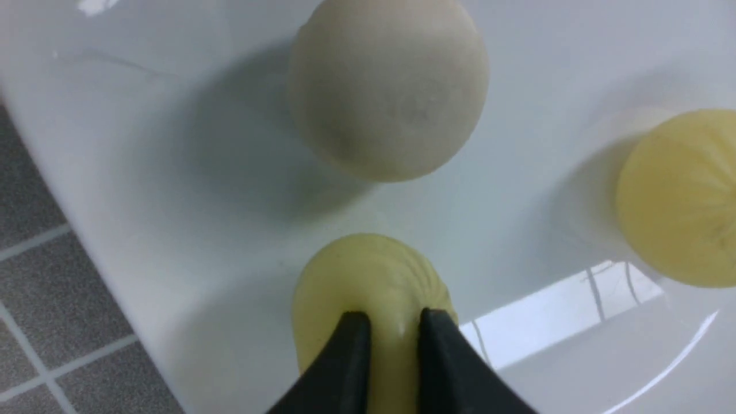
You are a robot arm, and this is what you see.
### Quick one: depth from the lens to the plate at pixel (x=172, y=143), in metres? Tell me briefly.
The depth is 0.148m.

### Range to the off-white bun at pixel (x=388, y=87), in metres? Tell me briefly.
0.118m or so.

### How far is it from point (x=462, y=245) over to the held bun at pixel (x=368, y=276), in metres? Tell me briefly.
About 0.068m, straight-line.

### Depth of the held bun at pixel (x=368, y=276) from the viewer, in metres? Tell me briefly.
Roughly 0.116m from the viewpoint.

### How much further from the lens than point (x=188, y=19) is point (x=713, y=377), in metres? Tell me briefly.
Looks like 0.064m.

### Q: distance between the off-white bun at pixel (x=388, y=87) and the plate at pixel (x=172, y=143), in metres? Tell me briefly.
That's roughly 0.068m.

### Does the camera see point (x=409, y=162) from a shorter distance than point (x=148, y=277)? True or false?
true

